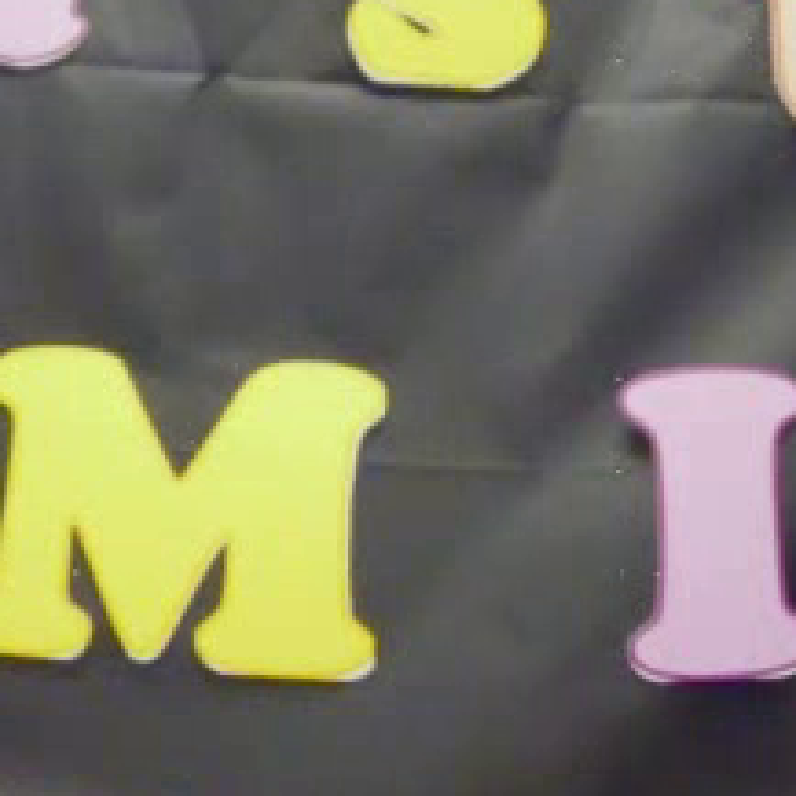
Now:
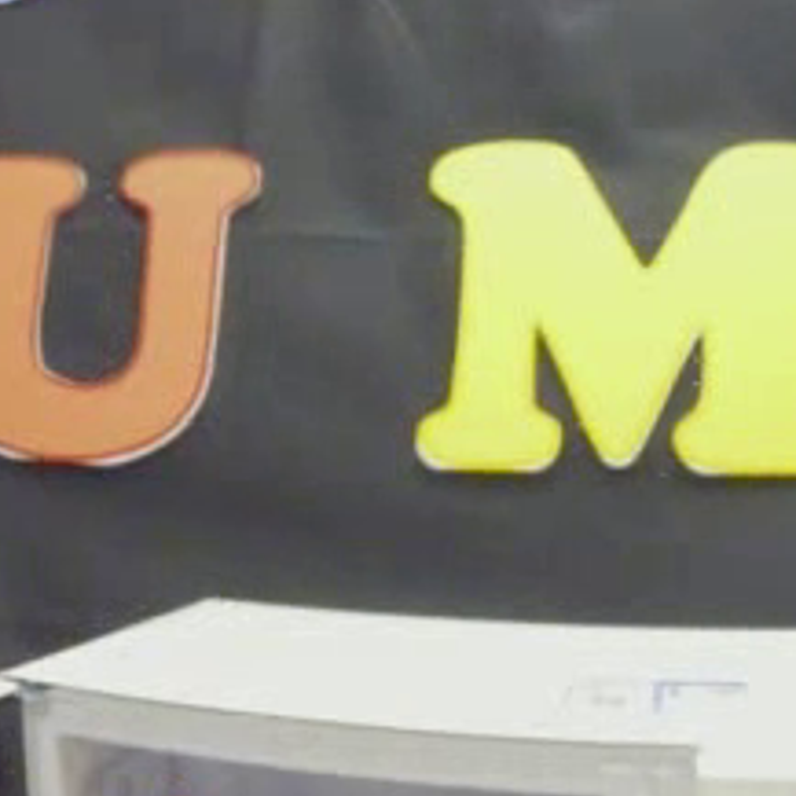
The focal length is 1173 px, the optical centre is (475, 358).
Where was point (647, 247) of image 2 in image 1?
[181, 457]
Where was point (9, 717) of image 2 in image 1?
out of view
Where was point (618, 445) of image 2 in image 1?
[142, 642]
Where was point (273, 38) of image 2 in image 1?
out of view
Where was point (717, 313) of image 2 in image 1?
[242, 524]
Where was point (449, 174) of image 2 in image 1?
[4, 373]
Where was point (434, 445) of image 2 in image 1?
out of view
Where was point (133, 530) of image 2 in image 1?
out of view
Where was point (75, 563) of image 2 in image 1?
out of view
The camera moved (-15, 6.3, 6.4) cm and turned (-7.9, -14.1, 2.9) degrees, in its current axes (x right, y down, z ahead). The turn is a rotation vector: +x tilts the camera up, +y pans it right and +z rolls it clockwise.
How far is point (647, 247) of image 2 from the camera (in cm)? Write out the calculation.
Match in image 1: (181, 457)
Lens distortion: too large to triangulate
Depth by eye ≈ 95.2 cm
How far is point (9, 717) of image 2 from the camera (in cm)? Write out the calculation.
Match in image 1: out of view, so can't triangulate
Depth by eye ≈ 52.3 cm
